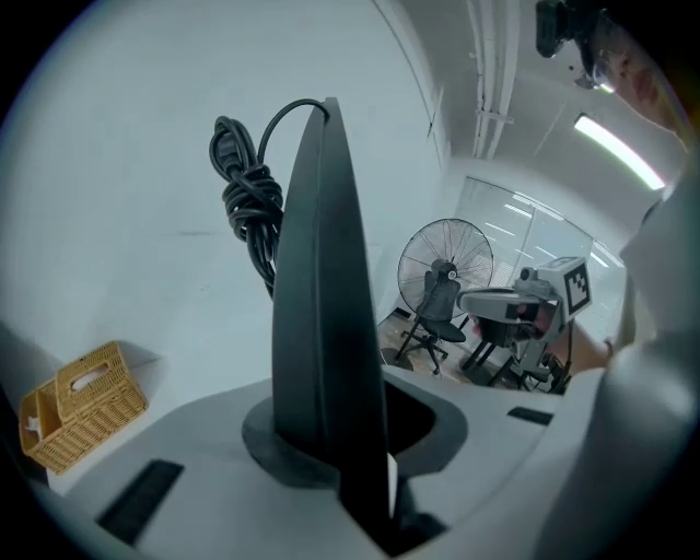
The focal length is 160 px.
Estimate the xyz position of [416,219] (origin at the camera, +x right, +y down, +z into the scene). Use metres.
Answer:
(0.684, -0.638, 1.606)

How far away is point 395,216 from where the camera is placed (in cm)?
111.0

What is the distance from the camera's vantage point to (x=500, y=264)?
6.497 feet

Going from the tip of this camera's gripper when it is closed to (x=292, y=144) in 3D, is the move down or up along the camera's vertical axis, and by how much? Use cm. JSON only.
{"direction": "up", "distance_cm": 40.8}

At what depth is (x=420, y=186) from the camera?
4.366 ft

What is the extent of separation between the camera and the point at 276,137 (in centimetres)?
30.3

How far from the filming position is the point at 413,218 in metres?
1.52

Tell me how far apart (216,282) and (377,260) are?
987 millimetres

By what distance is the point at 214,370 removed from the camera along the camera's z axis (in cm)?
39.3

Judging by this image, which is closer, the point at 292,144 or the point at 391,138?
the point at 292,144

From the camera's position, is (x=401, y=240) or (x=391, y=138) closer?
(x=391, y=138)

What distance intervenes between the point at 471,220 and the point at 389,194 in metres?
2.08

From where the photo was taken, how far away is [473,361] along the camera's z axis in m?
1.57

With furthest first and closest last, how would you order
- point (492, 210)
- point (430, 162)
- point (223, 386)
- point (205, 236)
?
point (492, 210), point (430, 162), point (223, 386), point (205, 236)

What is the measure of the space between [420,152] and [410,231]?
29.48 inches

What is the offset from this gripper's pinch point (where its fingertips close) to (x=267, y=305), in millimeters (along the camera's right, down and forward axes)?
(-283, 32, 396)

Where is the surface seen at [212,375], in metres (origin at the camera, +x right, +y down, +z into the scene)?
(-0.439, 0.305, 0.389)

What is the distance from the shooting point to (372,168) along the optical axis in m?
0.67

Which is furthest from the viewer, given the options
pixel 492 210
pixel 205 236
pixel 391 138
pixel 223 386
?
pixel 492 210

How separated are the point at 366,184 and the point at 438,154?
1.56 meters

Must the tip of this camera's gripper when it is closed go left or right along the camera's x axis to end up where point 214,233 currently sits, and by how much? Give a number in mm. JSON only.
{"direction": "left", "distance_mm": 307}

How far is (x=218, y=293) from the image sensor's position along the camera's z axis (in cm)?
35.1

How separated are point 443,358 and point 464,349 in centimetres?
64.8

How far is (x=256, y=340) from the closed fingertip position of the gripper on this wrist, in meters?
0.55

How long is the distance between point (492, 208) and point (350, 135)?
2659mm

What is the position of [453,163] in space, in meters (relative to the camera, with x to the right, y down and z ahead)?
(1.667, -1.901, 2.099)

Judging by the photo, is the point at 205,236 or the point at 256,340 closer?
the point at 205,236
